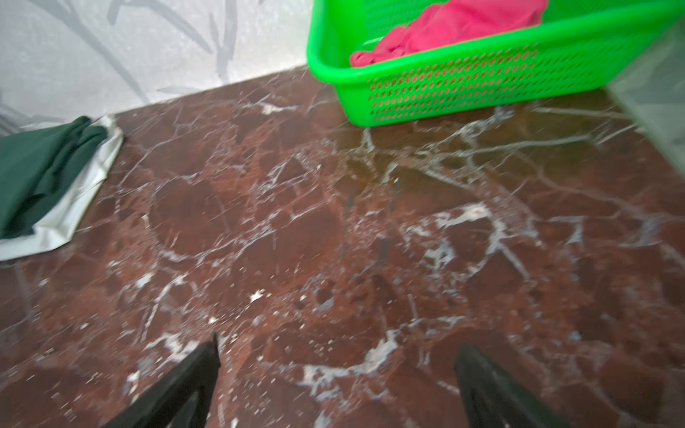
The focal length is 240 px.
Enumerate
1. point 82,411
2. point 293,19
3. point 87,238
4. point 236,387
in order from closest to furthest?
point 236,387
point 82,411
point 87,238
point 293,19

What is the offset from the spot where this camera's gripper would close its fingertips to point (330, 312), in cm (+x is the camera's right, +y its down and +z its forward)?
(-0.1, 3.5, 13.1)

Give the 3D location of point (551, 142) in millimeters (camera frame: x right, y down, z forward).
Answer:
(234, -73, 258)

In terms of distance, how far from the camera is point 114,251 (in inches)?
12.98

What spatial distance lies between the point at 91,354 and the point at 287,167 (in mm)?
295

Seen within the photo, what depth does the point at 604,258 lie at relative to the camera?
19.7 cm

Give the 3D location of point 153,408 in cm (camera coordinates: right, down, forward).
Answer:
(-4.7, 4.8, 6.3)

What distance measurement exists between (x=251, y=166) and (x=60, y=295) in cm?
29.2

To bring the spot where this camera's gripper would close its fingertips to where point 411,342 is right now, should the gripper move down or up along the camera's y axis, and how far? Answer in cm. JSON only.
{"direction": "down", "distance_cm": 4.9}

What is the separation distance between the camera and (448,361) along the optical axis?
7.40 inches

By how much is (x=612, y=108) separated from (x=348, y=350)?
365 mm

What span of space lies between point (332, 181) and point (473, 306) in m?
0.19

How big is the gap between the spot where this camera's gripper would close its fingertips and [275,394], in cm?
15.1

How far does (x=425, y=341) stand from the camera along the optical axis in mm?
198

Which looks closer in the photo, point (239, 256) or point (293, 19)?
point (239, 256)

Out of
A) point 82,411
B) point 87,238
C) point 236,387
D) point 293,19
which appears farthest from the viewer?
point 293,19

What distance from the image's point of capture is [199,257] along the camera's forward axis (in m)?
0.29

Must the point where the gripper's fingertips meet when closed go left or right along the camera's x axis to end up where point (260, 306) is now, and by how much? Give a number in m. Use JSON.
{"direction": "left", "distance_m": 0.073}

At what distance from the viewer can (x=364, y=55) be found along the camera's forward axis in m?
0.31

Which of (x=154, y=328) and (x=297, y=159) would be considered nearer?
(x=154, y=328)

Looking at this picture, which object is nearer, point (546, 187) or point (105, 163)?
point (546, 187)

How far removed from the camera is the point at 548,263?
204 millimetres

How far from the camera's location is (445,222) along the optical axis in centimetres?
24.3

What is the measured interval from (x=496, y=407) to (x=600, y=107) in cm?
35.3

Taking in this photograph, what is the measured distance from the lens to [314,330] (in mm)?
222

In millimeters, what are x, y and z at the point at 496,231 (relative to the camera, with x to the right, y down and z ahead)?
(154, 14, 227)

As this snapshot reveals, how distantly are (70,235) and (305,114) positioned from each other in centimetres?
39.8
